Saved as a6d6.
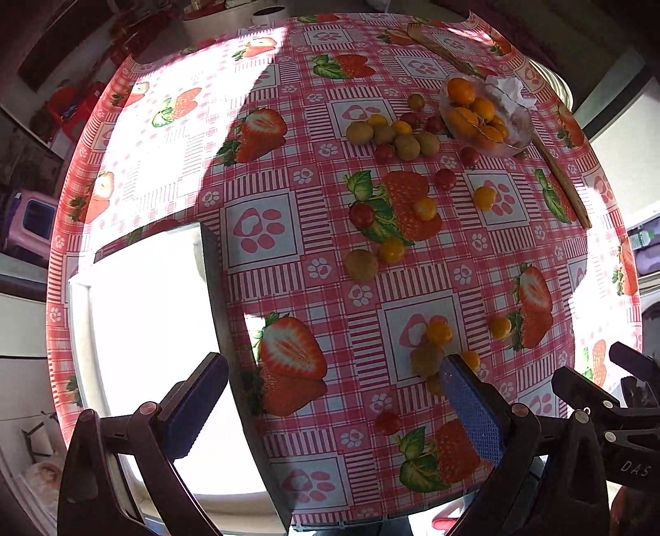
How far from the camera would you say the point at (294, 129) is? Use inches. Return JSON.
{"estimate_in": 9.5}

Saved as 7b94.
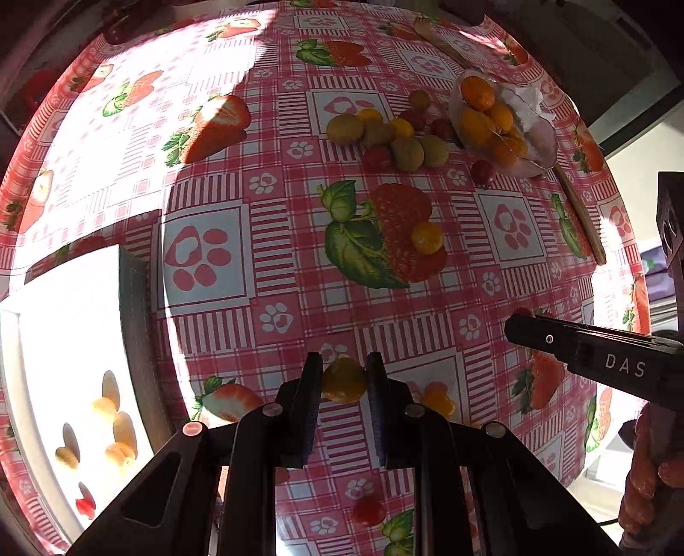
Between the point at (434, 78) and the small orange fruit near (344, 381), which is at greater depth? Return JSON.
{"estimate": "point at (434, 78)"}

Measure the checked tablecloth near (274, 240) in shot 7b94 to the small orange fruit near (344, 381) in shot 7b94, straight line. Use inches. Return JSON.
{"estimate_in": 3.8}

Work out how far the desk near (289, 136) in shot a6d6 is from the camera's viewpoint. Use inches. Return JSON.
{"estimate_in": 9.4}

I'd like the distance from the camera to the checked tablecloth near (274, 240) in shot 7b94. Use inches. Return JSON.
{"estimate_in": 6.3}

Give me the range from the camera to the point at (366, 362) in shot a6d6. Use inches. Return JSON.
{"estimate_in": 7.9}

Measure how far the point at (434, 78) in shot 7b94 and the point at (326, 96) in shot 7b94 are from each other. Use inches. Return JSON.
{"estimate_in": 6.0}

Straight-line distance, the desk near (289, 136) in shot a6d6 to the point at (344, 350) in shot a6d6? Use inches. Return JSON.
{"estimate_in": 8.7}

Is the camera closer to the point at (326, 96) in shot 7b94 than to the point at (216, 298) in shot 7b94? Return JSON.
{"estimate": false}

